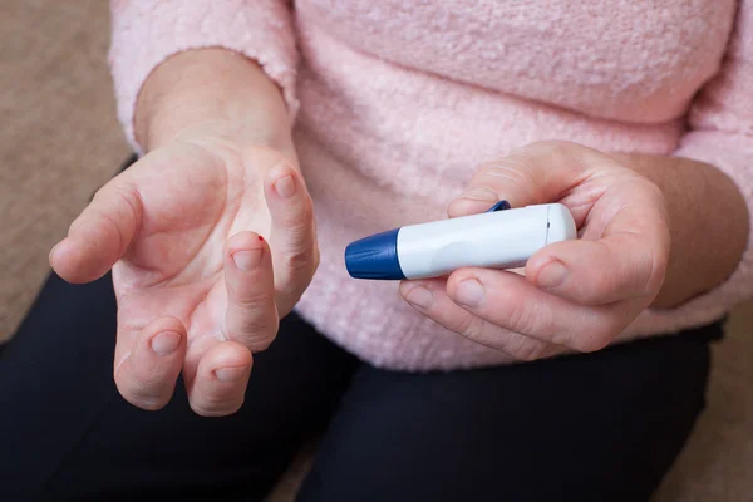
Operator: How far is pixel [234, 379] located from the lancing device near [461, 244]? (in cm) A rough figure will do. Digits only.
Robot: 11
Operator: How far back from the lens is the lancing device? (in cm) A rough figure will do. Digits only.
Robot: 44
Operator: Compare the depth of pixel [234, 379] and pixel [341, 15]; which is closer to the camera?
Robot: pixel [234, 379]
Operator: Which is farther out, pixel [690, 404] or pixel [535, 196]?
Robot: pixel [690, 404]
Operator: Checking: how far is pixel [341, 15] from pixel [690, 404]? (in cm) A rough figure will do. Digits only.
Robot: 29
